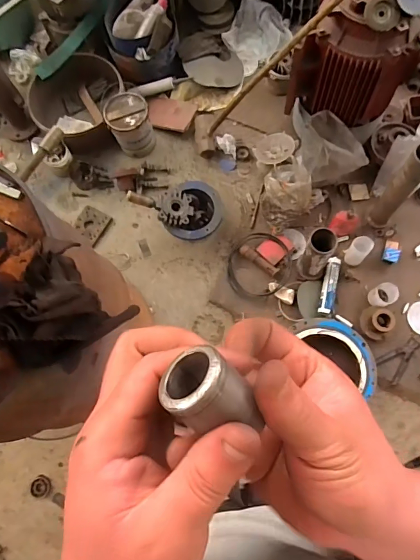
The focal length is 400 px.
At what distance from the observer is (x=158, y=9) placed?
1.72m

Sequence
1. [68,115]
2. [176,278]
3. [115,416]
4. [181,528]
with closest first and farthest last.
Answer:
[181,528] → [115,416] → [176,278] → [68,115]

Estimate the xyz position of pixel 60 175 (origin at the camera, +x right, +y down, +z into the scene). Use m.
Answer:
(-0.668, -0.470, 1.780)

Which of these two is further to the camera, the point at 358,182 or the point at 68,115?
the point at 68,115

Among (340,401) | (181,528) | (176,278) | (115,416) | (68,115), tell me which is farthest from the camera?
(68,115)

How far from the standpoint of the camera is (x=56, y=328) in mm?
706

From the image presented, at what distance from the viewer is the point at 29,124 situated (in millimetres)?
1783

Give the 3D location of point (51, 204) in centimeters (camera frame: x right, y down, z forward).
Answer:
(-71.6, -34.1, 180.1)

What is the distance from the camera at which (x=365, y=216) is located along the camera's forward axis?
5.500 ft

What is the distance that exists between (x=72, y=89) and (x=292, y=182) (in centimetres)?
117.9

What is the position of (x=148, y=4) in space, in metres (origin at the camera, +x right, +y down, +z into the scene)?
(-0.270, -1.210, 1.749)

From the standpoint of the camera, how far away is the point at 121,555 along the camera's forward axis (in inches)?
6.83

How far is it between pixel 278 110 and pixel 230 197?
48.3cm

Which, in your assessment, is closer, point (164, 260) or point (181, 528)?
point (181, 528)

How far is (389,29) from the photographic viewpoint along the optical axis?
3.870 feet

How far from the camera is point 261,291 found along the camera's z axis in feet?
5.12

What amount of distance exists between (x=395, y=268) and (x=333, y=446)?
1.56 meters

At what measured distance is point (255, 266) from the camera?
160.5 centimetres

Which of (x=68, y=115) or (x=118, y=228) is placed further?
(x=68, y=115)

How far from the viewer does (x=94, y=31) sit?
180.7cm

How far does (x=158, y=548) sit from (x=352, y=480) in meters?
0.10

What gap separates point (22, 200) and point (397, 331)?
1.36 meters

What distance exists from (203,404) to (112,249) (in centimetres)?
156.0
